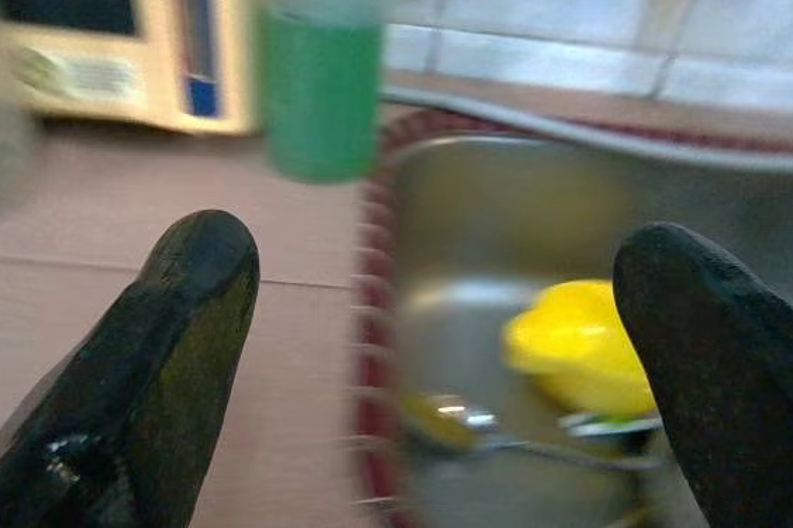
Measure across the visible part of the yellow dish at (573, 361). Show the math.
True size ≈ 9.3 cm
Edge pixels: (546, 289), (593, 414)
Apparent size = √((593 − 546)² + (414 − 289)²) = 134 px
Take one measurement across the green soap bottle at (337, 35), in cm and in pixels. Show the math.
True size ≈ 5.5 cm
Edge pixels: (264, 35), (383, 35)
Apparent size = 383 − 264 = 119 px
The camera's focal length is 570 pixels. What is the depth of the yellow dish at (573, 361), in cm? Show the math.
Depth = focal length × true size ÷ apparent size = 570 × 9.3 ÷ 134 = 39.6 cm
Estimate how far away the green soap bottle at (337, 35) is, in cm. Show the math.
Depth = focal length × true size ÷ apparent size = 570 × 5.5 ÷ 119 = 26.3 cm
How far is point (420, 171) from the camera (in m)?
0.372
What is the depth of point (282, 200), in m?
0.281
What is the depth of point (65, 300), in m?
0.207
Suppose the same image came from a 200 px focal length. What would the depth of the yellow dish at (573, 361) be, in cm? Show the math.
Depth = focal length × true size ÷ apparent size = 200 × 9.3 ÷ 134 = 13.9 cm
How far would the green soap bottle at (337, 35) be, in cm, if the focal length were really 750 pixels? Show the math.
Depth = focal length × true size ÷ apparent size = 750 × 5.5 ÷ 119 = 34.7 cm
